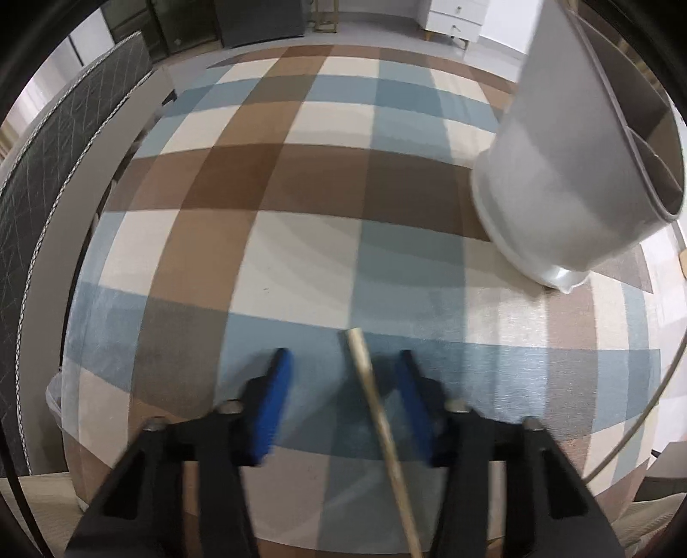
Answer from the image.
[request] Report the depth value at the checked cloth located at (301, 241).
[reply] 14.4cm
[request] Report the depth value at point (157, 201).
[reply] 15.6cm
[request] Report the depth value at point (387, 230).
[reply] 14.7cm
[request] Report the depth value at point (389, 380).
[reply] 12.2cm
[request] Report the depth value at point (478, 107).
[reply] 19.8cm
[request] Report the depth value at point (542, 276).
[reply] 12.1cm
